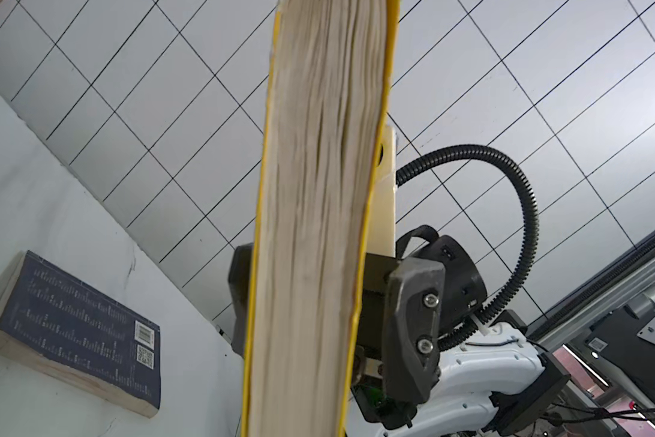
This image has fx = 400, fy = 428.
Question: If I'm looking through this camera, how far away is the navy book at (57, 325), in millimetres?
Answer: Approximately 410 millimetres

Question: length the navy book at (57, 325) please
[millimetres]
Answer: Approximately 184 millimetres

